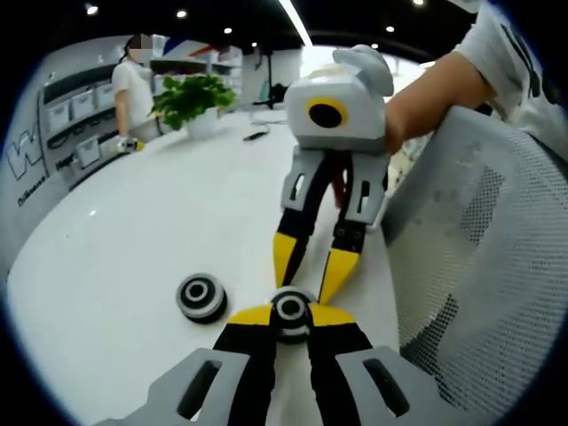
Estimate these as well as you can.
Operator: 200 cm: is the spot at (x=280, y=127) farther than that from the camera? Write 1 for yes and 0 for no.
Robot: 0
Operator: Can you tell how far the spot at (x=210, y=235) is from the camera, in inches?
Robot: 8.4
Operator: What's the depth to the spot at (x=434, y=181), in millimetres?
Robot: 172
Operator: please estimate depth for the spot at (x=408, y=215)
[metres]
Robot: 0.210
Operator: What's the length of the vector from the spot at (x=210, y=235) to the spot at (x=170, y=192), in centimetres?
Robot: 17.9
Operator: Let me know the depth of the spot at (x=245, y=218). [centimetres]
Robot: 23.8
